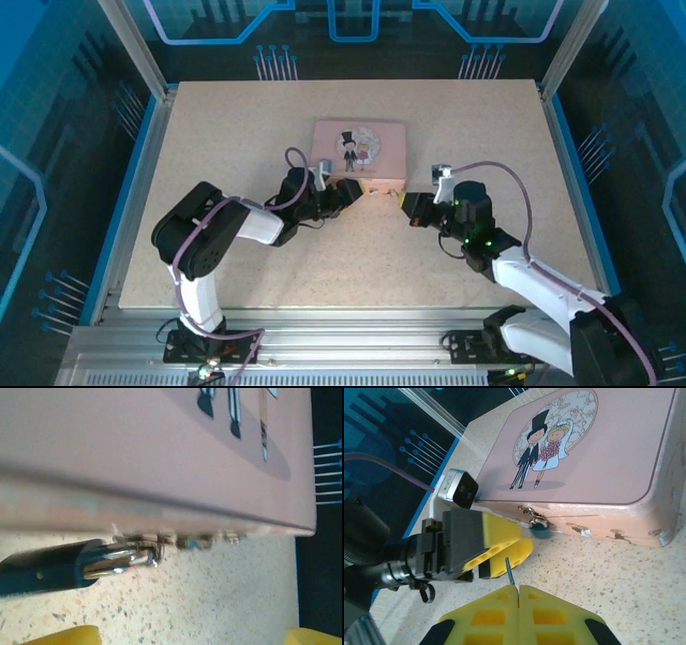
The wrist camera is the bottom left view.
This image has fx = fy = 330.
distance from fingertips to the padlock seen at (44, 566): 45 mm
